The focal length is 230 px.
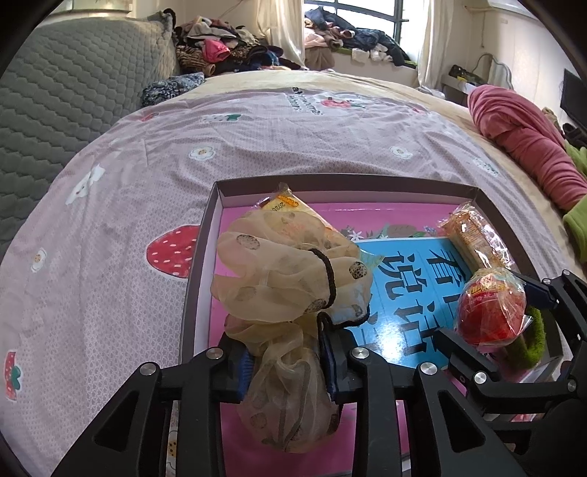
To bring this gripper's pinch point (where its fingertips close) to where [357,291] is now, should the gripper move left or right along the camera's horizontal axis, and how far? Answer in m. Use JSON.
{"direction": "right", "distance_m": 0.029}

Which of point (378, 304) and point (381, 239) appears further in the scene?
point (381, 239)

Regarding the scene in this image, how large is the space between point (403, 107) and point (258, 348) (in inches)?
27.21

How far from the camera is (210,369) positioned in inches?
2.70

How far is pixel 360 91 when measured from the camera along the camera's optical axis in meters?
0.655

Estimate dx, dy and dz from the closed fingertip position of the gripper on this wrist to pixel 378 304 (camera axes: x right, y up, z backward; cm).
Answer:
(6.2, -0.2, -1.7)

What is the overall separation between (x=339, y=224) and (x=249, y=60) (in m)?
1.616

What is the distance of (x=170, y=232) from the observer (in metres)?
0.187

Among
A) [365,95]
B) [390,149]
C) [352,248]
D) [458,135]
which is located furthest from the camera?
[365,95]

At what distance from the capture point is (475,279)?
0.367 ft

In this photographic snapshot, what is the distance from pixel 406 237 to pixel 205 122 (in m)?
0.373

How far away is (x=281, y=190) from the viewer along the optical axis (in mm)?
193

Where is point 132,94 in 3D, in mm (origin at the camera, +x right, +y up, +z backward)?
(-630, 628, -576)

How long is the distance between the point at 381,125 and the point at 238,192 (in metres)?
0.315

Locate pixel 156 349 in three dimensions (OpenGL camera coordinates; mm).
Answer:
(-91, -66, -124)

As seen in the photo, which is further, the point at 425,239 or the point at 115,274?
the point at 425,239

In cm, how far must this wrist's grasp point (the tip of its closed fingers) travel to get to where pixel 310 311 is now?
4.6

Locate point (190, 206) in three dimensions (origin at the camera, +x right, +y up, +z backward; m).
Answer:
(-0.099, 0.045, -0.207)

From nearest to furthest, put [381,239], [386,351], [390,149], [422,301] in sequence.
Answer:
[386,351] → [422,301] → [381,239] → [390,149]

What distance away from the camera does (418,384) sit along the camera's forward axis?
0.060 metres

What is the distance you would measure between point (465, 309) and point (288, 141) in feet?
0.901

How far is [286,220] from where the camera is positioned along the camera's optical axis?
11.0cm

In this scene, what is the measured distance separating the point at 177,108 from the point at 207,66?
97.3 centimetres

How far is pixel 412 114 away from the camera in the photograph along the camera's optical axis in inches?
17.78

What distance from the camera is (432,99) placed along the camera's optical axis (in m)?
0.836

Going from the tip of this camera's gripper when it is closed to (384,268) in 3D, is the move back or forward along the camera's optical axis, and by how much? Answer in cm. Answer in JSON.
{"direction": "forward", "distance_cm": 3.5}

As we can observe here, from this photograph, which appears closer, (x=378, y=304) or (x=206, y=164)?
(x=378, y=304)
